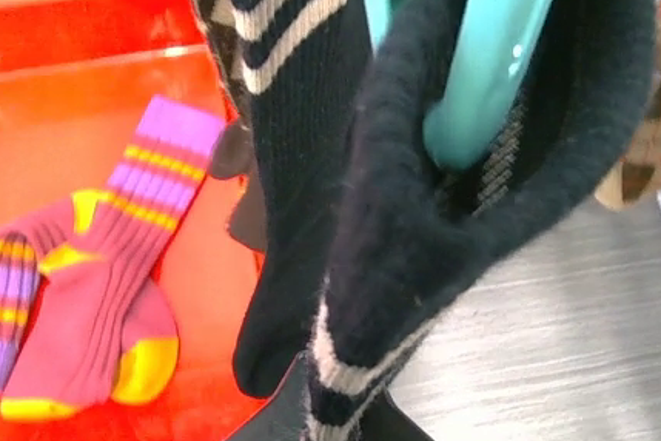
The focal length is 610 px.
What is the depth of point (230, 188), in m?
0.528
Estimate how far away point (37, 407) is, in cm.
42.7
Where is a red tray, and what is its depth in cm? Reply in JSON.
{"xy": [0, 104], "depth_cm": 54.9}
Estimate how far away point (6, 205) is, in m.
0.513
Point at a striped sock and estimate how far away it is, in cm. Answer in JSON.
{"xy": [65, 367], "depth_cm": 43.7}
